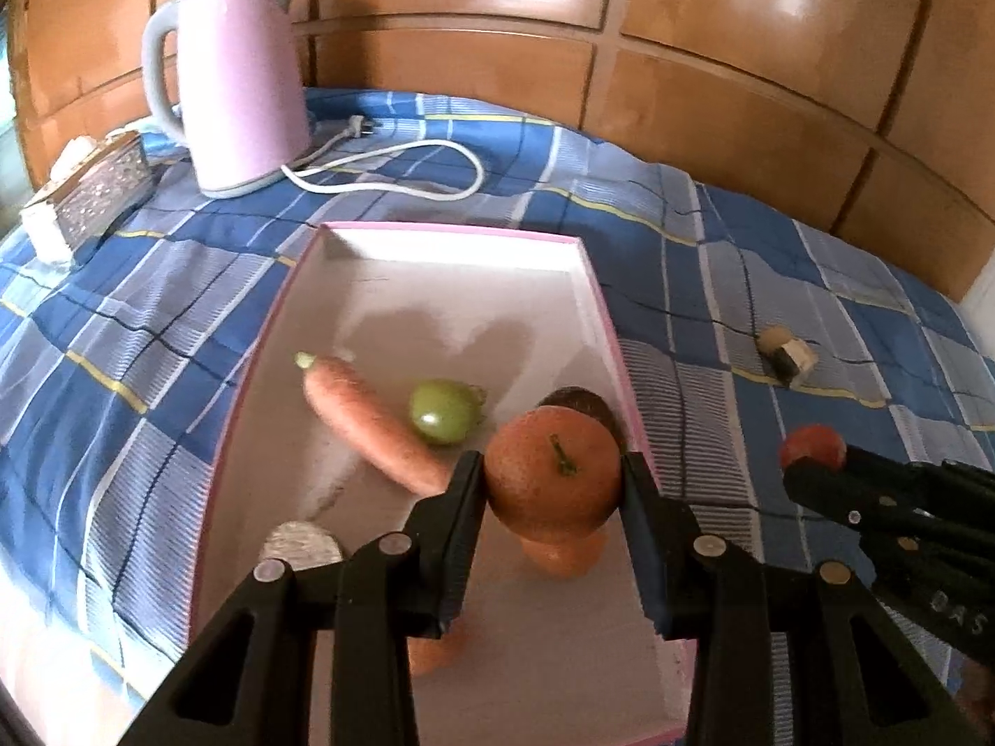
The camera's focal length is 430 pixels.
> If you sort the pink kettle seen at (241, 91) and the green tomato seen at (443, 406) by x ascending, which is at index 0, the green tomato seen at (443, 406) or the pink kettle seen at (241, 91)?
A. the green tomato B. the pink kettle
B
> If this photo were turned upside down, would the green tomato seen at (443, 406) show up to the left or right of the pink kettle seen at (241, 91)?
A. right B. left
B
> If a horizontal line sweeps down the photo from its top edge, which would it touch first, the pink kettle seen at (241, 91) or the green tomato seen at (443, 406)?
A. the pink kettle B. the green tomato
A
